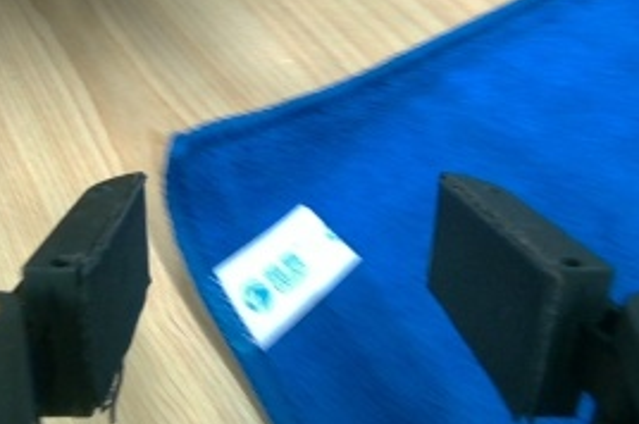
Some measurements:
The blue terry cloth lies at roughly 16.2 centimetres from the camera.
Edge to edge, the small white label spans 2.3 centimetres.
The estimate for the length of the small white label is 3.4 centimetres.
